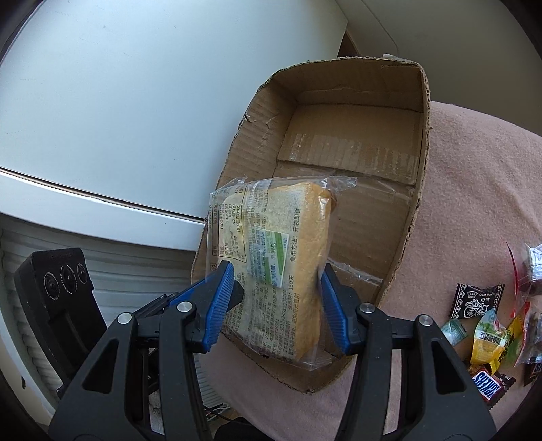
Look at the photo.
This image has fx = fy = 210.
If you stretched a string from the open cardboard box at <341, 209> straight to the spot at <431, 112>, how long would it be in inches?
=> The distance of the open cardboard box at <341, 209> from the spot at <431, 112> is about 5.2 in.
